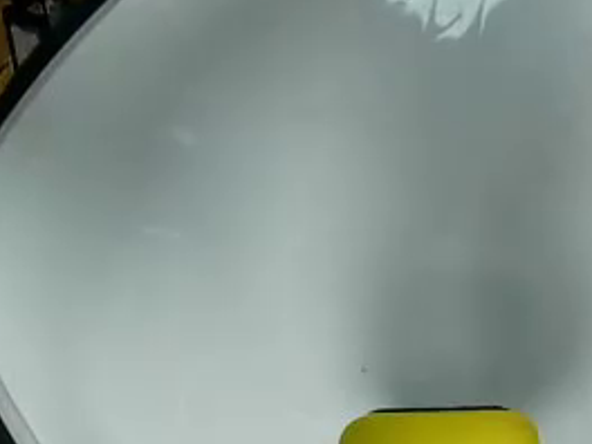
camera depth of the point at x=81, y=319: 231 mm
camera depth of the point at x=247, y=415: 190 mm
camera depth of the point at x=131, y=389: 211 mm
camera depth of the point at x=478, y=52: 208 mm
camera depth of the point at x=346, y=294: 191 mm
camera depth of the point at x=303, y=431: 181 mm
